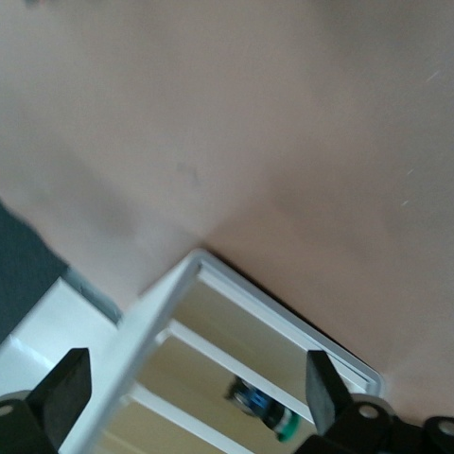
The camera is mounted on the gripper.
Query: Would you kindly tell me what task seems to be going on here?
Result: The gripper may be about to reach for the small object in the white unit, though the photo doesn't make this certain.
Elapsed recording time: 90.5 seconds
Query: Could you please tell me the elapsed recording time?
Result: 90.5 seconds
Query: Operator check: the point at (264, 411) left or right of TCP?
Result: Right
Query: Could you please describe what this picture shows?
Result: A robot's or hand-held gripper's black fingers are seen at the bottom of the view, near a white shelf-like unit holding a small dark object with blue and green parts, against a plain beige-brown surface.
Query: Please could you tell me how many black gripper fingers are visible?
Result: There are two black gripper fingers visible.
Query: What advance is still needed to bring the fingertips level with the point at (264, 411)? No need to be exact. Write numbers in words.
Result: Eight inches
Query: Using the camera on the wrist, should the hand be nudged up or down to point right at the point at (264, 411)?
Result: Down
